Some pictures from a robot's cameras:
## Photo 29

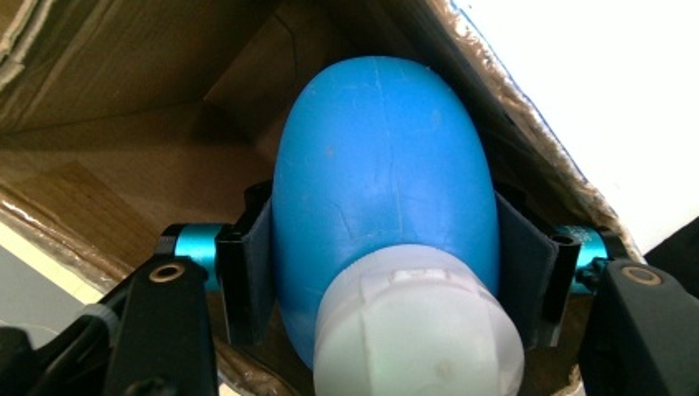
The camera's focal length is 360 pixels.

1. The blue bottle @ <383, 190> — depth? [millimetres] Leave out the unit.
79
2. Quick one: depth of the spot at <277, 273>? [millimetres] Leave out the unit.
91
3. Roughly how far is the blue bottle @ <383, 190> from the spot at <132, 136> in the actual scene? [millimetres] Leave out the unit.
106
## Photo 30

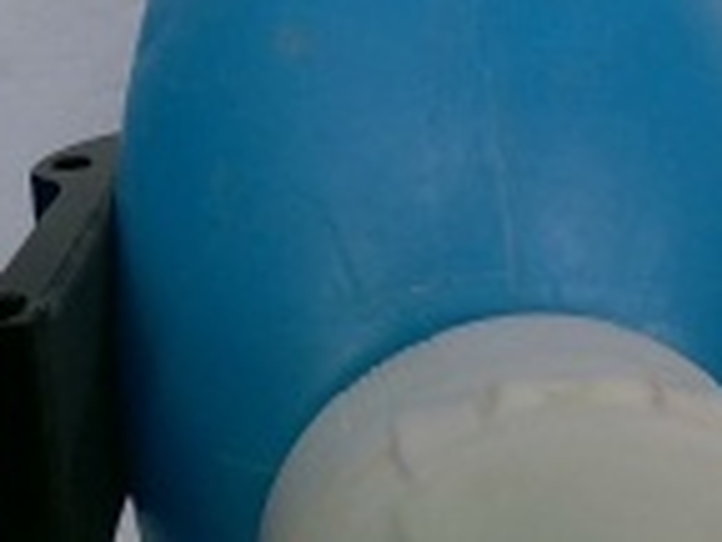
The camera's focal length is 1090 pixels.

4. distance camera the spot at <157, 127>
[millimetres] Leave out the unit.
92
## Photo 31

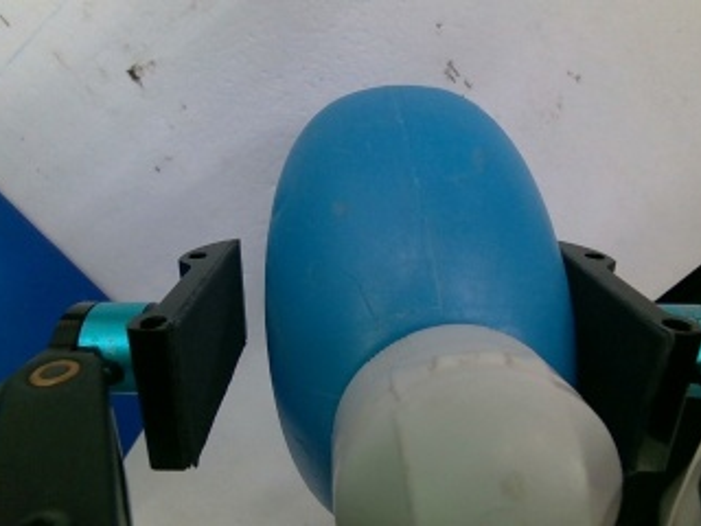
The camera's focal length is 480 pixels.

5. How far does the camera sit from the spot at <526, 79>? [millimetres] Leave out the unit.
224
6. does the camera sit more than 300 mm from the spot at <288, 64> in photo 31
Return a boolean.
False
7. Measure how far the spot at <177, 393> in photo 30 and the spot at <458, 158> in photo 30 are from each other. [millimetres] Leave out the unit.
29
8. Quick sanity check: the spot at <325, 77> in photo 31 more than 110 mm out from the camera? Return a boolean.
True
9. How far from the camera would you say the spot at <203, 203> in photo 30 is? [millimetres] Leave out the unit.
87
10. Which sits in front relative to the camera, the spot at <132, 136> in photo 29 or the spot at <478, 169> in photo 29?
spot at <478, 169> in photo 29
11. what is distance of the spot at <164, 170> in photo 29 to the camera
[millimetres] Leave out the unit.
134
